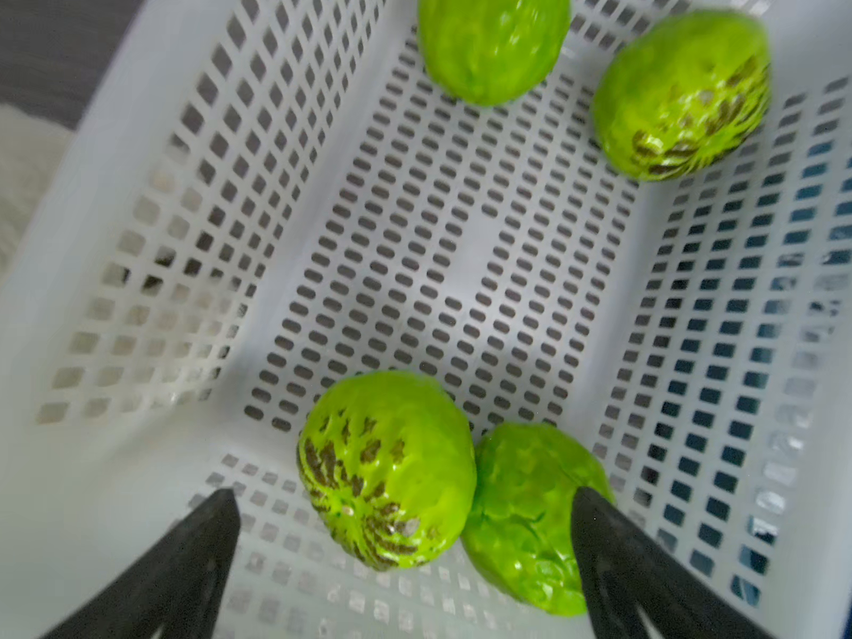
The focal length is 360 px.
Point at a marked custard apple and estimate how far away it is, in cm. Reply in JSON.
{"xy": [385, 442], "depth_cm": 12.9}
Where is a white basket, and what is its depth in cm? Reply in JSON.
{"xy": [293, 224], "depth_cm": 19.2}
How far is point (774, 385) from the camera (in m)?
0.146
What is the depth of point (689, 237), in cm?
20.0
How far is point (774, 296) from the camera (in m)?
0.156
